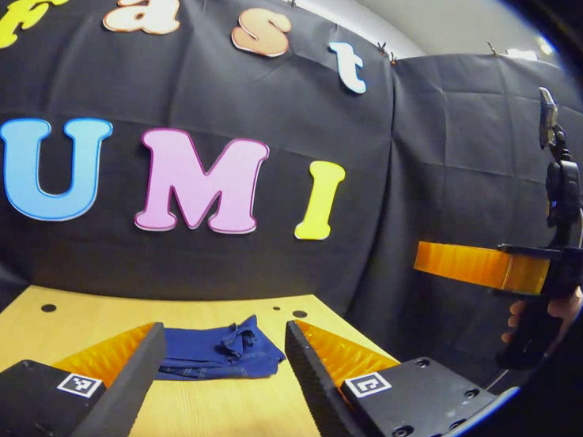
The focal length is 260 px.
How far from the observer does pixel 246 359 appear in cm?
51.8

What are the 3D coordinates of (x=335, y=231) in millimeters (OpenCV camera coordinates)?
(160, 54, 894)

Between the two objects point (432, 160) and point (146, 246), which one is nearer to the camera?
point (146, 246)

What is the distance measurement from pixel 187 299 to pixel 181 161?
0.487 m

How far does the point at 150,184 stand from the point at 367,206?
0.748 m

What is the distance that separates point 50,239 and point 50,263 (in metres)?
0.097

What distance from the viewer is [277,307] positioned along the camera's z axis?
834mm

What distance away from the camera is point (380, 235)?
99.1 centimetres

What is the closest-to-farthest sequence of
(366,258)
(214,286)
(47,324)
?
(47,324) → (214,286) → (366,258)

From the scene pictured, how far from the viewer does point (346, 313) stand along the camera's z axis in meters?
1.060

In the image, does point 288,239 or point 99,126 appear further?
point 288,239

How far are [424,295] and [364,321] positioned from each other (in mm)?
297

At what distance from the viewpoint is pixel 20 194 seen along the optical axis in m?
0.362

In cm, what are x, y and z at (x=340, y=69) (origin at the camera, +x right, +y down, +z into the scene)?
(21.7, -59.8, 76.1)

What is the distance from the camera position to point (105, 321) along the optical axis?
1.678 ft

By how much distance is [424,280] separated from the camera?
856 millimetres

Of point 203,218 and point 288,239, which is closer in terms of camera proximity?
point 203,218

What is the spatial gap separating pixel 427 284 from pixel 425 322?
0.169m

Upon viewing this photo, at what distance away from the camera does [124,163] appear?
0.510 metres

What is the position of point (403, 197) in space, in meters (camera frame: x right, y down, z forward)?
(0.459, -0.090, 0.950)

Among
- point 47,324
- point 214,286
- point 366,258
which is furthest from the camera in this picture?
point 366,258

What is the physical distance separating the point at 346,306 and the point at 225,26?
1257mm

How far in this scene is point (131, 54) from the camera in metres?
0.423
